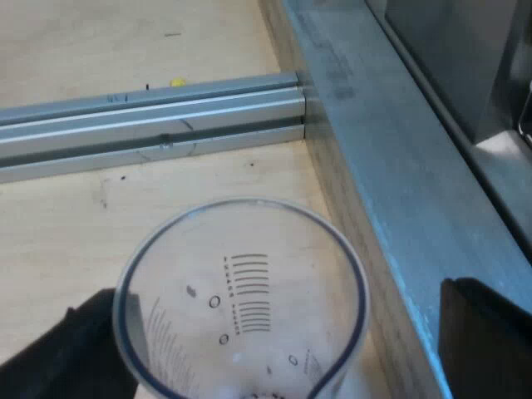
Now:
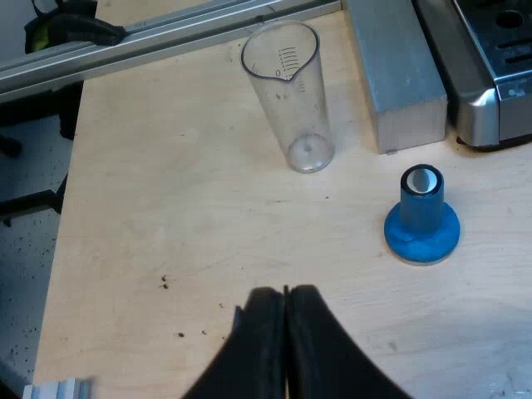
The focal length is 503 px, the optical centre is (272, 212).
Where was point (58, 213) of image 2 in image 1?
out of view
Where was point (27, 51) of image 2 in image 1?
out of view
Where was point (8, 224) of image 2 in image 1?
out of view
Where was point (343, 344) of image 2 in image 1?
on the gripper
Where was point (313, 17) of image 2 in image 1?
[255, 145]
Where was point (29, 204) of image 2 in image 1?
out of view
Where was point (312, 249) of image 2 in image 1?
out of view
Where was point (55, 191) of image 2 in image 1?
out of view
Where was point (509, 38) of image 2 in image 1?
out of view
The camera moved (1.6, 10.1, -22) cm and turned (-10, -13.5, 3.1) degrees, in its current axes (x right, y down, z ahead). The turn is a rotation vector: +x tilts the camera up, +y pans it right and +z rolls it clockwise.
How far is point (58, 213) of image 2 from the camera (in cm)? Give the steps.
In image 1: out of view, so can't triangulate
Depth by eye ≈ 48.1 cm
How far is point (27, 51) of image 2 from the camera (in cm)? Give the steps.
In image 1: out of view, so can't triangulate
Depth by eye ≈ 59.0 cm
